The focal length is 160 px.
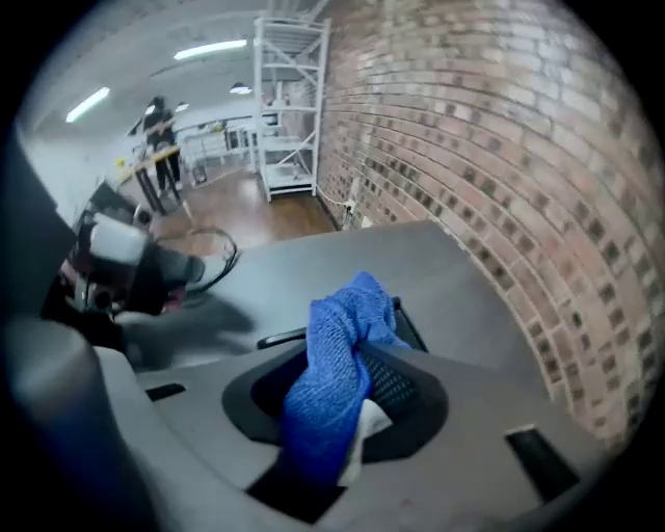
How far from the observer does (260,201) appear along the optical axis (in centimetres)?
172.7

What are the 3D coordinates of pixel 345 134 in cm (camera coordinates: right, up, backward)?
(8.8, 96.3, -98.3)

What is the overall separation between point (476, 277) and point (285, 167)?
7.776ft

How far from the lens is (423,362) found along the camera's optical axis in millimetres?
63

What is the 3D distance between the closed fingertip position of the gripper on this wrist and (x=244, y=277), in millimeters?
183

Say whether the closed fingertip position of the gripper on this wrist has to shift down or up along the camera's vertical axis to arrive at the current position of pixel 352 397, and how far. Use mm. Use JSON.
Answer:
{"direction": "down", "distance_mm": 25}

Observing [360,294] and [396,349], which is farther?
[360,294]

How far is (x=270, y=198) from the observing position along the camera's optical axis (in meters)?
1.72

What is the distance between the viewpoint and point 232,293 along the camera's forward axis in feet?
0.68

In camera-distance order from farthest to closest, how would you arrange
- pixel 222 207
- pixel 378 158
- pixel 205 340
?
pixel 222 207 > pixel 378 158 > pixel 205 340

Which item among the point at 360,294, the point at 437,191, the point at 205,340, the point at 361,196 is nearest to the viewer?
the point at 360,294

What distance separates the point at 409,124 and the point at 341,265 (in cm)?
72.7

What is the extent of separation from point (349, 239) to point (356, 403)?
0.28 metres

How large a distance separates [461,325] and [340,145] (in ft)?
4.54

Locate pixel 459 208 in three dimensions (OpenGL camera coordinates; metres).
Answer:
(0.441, 0.190, -0.446)

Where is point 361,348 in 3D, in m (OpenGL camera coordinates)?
(0.018, -0.057, -0.095)

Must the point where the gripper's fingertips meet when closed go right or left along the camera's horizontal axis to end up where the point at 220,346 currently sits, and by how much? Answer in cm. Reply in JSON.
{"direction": "left", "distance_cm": 13.5}

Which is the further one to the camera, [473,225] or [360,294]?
[473,225]

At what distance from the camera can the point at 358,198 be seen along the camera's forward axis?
41.17 inches

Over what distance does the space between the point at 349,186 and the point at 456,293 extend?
1.08 metres

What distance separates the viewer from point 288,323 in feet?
0.64

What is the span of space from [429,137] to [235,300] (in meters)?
0.79

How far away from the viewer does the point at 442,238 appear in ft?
1.26

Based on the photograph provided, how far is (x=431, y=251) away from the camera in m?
0.34

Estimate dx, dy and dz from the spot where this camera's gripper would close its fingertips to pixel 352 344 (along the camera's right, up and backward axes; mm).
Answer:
(19, 0, 12)

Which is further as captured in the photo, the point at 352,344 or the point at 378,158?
the point at 378,158

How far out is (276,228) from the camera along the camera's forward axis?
57.50 inches
